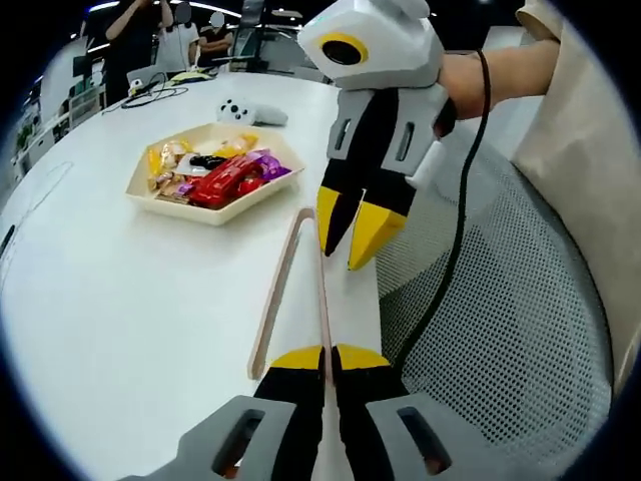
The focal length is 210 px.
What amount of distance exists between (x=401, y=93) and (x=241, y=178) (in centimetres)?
15.9

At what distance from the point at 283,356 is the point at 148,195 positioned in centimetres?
21.8

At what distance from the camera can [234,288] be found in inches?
5.76

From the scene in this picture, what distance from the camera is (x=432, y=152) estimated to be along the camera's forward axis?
0.319 feet

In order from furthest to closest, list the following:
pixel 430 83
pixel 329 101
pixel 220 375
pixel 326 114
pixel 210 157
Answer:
pixel 329 101 → pixel 326 114 → pixel 210 157 → pixel 220 375 → pixel 430 83

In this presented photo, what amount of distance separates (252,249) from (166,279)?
79 millimetres

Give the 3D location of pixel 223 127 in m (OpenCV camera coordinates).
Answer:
(-0.156, -0.182, 0.263)

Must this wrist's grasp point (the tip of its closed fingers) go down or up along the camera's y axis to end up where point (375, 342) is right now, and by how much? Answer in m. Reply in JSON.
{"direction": "down", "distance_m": 0.023}

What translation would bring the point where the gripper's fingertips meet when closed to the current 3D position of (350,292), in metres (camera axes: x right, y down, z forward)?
(0.023, -0.012, 0.049)

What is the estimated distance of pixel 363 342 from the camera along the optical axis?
0.15 m

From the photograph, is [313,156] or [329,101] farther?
[329,101]

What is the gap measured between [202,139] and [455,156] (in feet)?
1.19

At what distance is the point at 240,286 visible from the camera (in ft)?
0.49

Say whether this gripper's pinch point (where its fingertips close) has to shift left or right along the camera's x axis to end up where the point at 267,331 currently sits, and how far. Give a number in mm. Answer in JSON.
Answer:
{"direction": "left", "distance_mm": 36}

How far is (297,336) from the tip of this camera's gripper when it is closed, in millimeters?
24

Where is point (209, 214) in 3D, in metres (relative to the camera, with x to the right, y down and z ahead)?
(-0.092, -0.025, 0.150)

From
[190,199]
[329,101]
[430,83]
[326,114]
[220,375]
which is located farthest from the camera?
[329,101]

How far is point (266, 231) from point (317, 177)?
12.3cm

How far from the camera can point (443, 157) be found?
0.10 meters

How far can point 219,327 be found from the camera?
12.4cm

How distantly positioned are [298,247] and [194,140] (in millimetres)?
236

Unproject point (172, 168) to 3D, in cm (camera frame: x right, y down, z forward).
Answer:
(-18.8, -9.5, 19.9)

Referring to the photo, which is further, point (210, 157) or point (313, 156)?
point (313, 156)

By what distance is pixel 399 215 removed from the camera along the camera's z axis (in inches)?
4.68

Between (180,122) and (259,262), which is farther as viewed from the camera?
(180,122)

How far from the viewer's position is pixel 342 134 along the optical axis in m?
0.14

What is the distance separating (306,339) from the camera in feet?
0.45
